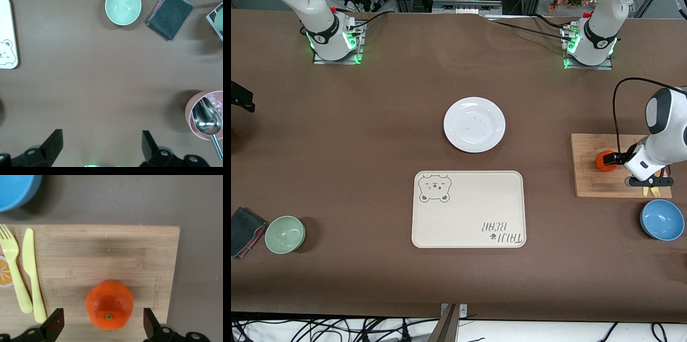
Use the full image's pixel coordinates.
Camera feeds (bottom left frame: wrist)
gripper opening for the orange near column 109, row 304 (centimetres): 7.3
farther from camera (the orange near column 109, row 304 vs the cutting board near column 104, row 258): cutting board
